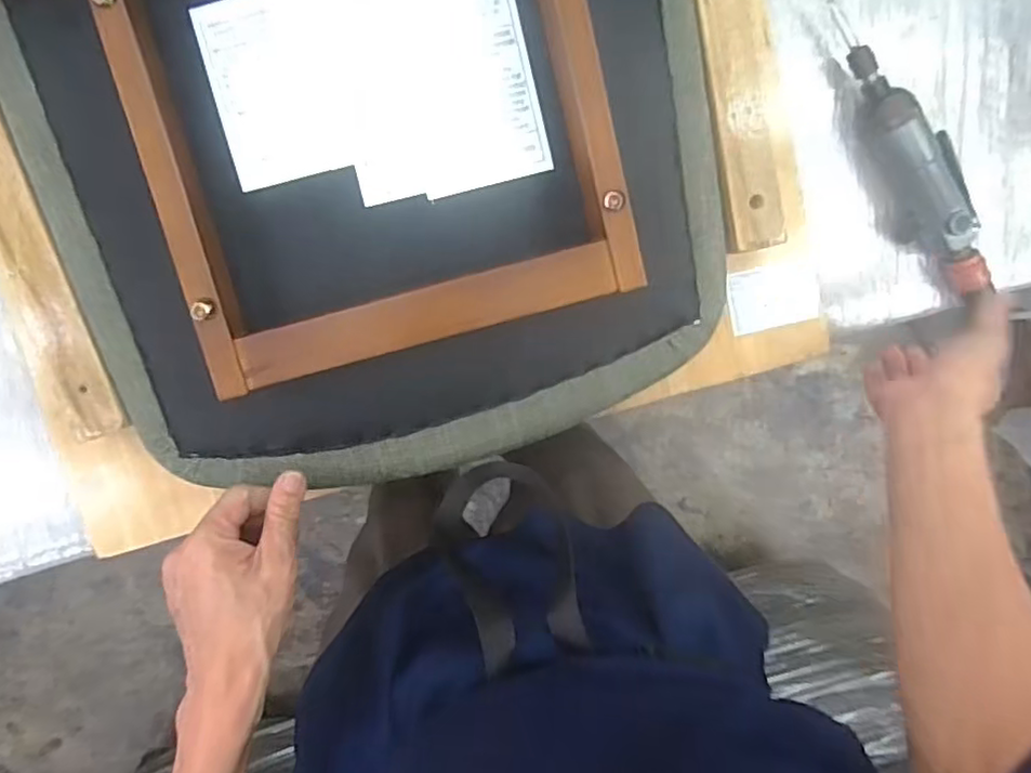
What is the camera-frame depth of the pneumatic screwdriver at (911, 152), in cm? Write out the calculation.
Opposite edges: (841, 11), (940, 282)
Real size parallel to the image plane ≈ 22.5 cm
Size in pixels = √((940 - 841)² + (282 - 11)²) = 289 px
Focal length ≈ 680 px
Depth = focal length · real size / size in pixels = 680 · 22.5 / 289 = 52.9 cm
